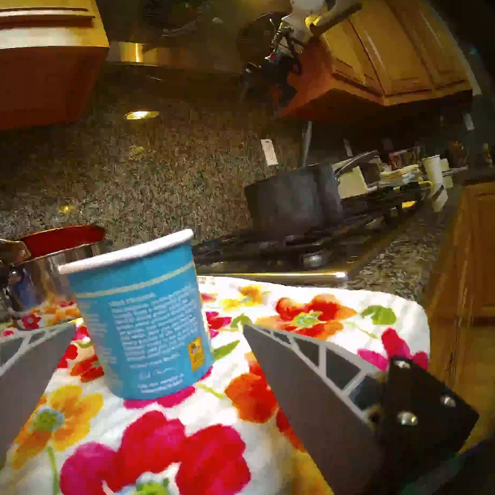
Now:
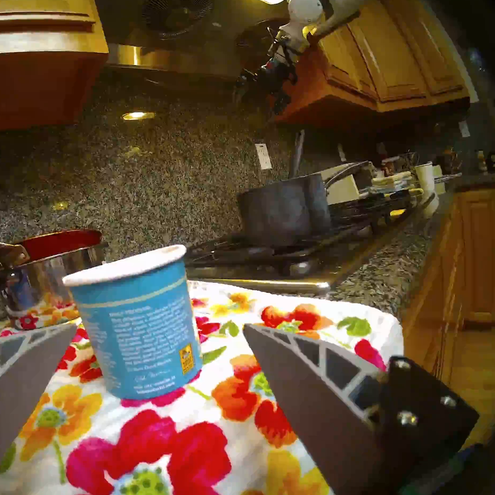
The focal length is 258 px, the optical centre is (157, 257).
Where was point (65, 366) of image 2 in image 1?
[66, 365]
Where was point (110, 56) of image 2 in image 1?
[112, 52]
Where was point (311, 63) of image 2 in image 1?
[314, 56]
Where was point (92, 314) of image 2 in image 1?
[90, 305]
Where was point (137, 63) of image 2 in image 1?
[139, 60]
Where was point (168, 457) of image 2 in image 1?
[177, 465]
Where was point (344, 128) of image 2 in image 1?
[349, 123]
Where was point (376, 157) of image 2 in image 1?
[382, 152]
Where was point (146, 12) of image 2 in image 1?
[147, 8]
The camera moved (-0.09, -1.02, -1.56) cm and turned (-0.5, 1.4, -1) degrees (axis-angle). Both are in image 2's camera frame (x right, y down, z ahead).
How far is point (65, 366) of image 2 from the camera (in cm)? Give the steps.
Match in image 1: (66, 365)
Lens distortion: small
With the camera's turn undone = (66, 365) rotated by (0.5, -1.4, 1) degrees = (57, 362)
Parallax in x = 57 − 65 = -8 px, too small to triangulate
Estimated depth ≈ 22.4 cm
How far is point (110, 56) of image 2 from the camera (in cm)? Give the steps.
Match in image 1: (112, 52)
Lens distortion: too large to triangulate
Estimated depth ≈ 69.2 cm
